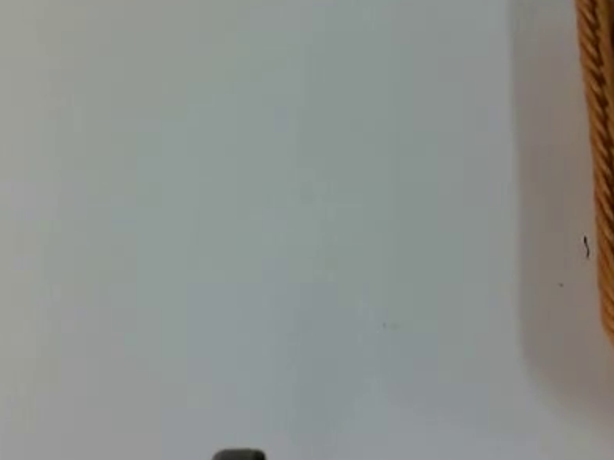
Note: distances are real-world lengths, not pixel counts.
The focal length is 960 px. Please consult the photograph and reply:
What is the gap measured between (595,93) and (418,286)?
12.1 cm

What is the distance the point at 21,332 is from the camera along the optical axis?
456mm

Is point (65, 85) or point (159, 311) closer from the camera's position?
point (159, 311)

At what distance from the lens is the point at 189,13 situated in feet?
1.908

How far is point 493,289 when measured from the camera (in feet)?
1.519

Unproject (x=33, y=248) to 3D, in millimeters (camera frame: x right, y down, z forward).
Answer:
(-138, 10, 484)

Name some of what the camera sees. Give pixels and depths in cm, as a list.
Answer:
- basket (594, 91): 45.3 cm

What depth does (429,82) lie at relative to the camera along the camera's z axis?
0.542 m

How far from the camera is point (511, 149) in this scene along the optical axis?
0.512 metres

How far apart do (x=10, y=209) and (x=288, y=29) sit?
19.3 cm

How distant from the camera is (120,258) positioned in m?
0.480

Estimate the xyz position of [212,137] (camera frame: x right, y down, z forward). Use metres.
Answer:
(-0.051, -0.050, 0.524)

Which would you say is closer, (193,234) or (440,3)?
(193,234)

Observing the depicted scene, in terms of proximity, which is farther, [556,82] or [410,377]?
[556,82]

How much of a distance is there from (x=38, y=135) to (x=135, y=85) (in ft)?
0.203

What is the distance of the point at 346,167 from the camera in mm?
509

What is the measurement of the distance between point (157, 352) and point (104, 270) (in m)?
0.055

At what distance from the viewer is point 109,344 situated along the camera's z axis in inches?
17.74
